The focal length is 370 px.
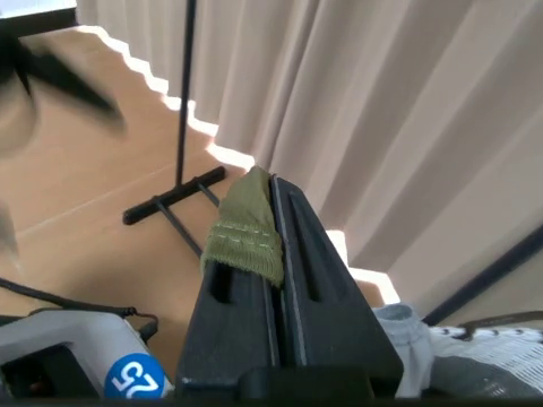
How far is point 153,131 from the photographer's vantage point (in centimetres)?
120.6

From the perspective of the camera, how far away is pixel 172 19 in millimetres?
1037

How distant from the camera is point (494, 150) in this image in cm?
73.0

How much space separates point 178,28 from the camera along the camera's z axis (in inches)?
41.90

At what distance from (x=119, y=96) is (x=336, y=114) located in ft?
2.61

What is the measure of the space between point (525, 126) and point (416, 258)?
440 mm

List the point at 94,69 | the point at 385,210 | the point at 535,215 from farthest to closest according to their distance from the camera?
1. the point at 94,69
2. the point at 385,210
3. the point at 535,215

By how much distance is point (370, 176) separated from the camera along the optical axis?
97.4cm

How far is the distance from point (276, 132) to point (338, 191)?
24.3 centimetres

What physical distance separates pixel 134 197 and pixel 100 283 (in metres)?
0.27

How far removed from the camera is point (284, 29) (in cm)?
88.1

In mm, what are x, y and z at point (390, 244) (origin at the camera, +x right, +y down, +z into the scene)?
(323, 112, 1039)

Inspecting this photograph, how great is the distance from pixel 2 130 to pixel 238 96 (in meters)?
0.77

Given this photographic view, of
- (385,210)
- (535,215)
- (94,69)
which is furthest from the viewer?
(94,69)

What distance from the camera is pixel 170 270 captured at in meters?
0.95

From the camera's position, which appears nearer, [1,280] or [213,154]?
[1,280]

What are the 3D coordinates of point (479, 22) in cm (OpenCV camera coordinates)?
(34.4, -30.2, 64.3)

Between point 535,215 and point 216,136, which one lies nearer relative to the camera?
point 535,215

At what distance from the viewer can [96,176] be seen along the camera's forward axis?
1.06 m

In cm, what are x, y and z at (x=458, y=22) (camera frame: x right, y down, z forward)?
(32.1, -31.2, 66.1)

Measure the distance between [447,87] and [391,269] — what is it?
21.30 inches

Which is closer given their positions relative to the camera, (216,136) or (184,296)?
(184,296)

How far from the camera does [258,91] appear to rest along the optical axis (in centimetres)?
102.1
